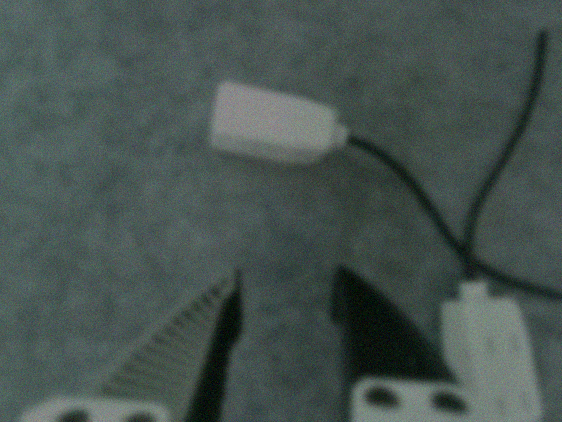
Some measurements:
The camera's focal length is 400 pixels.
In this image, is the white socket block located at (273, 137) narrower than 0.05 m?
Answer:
yes
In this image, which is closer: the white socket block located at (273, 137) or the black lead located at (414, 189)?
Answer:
white socket block
